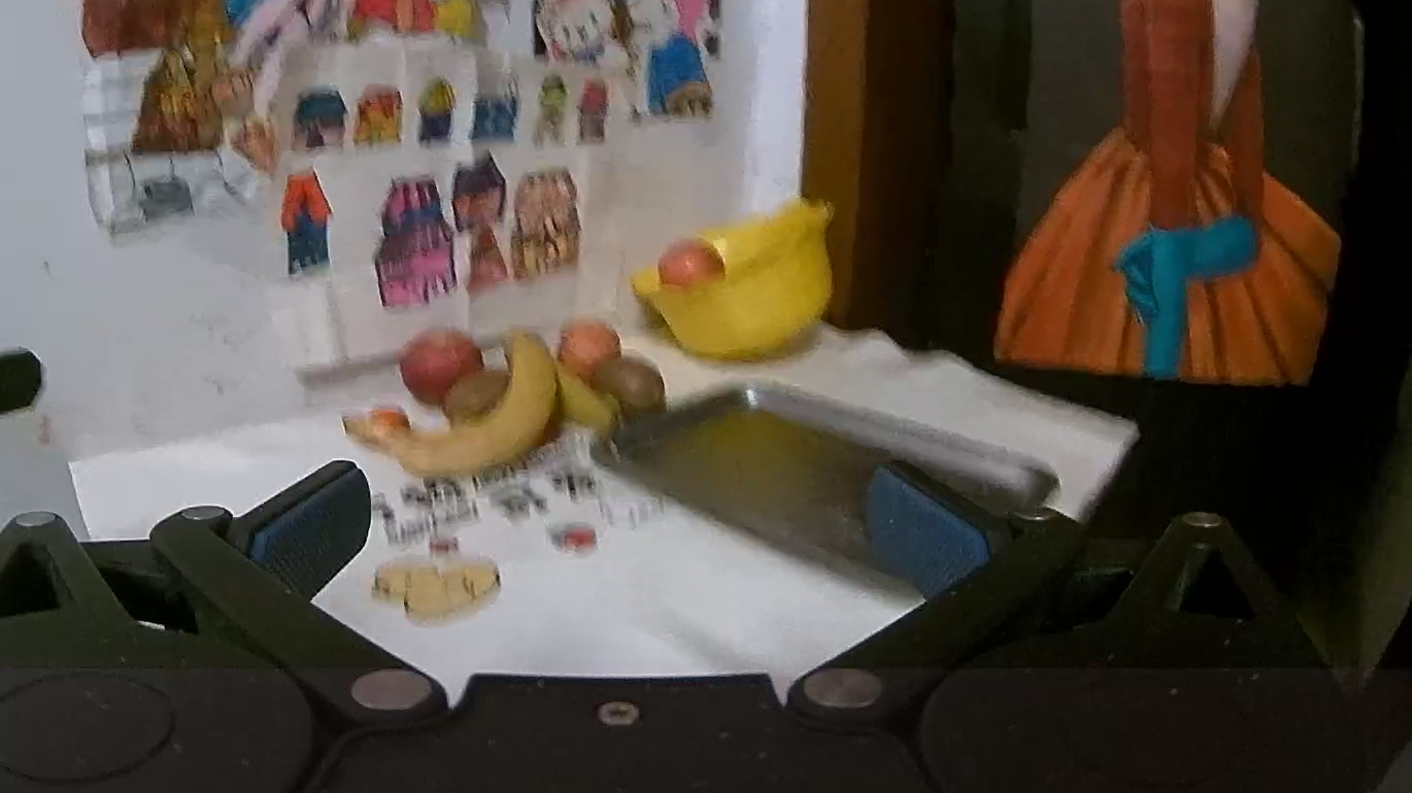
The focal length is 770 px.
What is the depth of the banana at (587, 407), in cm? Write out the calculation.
Physical span ≈ 5.1 cm
Opposite edges: (560, 390), (615, 426)
Apparent span = √((615 − 560)² + (426 − 390)²) = 66 px
Depth = focal length × physical span / apparent span = 770 × 5.1 / 66 = 59.5 cm
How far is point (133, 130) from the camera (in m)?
0.459
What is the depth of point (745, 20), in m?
0.864
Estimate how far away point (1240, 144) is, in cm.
81.6
